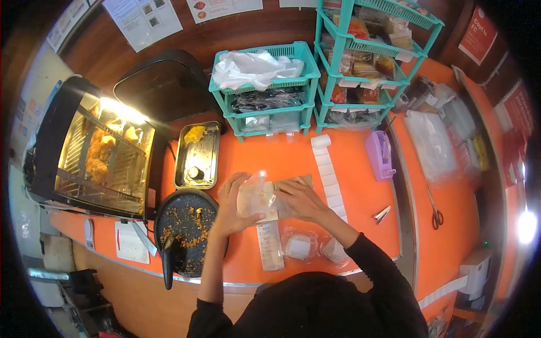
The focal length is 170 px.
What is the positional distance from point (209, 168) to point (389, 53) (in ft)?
2.564

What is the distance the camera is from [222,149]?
2.490 feet

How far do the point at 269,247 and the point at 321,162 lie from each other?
393 millimetres

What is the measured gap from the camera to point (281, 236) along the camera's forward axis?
23.20 inches

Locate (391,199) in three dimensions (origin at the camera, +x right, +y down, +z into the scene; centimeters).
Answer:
(49.5, 10.4, 60.2)

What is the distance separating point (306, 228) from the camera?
57.0 centimetres

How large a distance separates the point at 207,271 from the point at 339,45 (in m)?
0.628

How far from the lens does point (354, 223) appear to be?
606 millimetres

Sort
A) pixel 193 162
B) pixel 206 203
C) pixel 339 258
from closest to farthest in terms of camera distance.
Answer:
1. pixel 339 258
2. pixel 206 203
3. pixel 193 162

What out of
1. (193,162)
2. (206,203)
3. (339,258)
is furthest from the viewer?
(193,162)

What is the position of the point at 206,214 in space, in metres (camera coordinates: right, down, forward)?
(-0.255, 0.151, 0.611)

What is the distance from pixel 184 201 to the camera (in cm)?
63.0

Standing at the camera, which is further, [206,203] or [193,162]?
[193,162]

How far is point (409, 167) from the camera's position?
1.785 feet

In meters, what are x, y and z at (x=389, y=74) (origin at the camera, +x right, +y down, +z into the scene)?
(0.392, -0.340, 0.415)

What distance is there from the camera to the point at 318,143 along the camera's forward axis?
67.6 centimetres

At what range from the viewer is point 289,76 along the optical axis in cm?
40.4

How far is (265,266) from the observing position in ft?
1.872

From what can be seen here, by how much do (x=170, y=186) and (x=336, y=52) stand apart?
79.3cm

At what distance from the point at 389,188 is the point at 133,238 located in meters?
1.222

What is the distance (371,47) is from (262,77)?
1.001 feet
